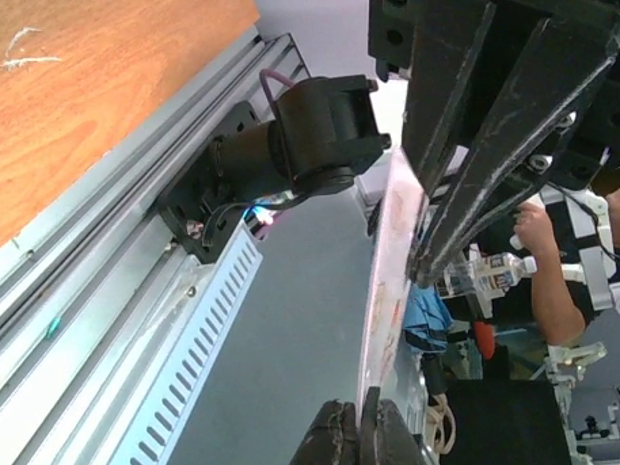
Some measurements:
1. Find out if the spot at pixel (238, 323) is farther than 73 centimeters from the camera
no
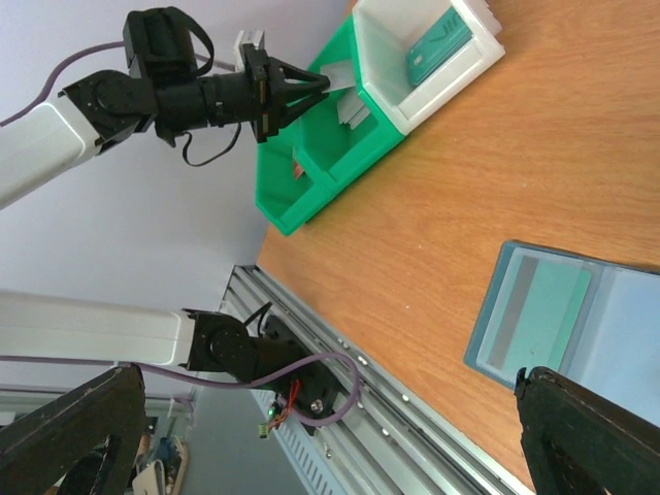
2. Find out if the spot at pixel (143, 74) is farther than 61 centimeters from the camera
no
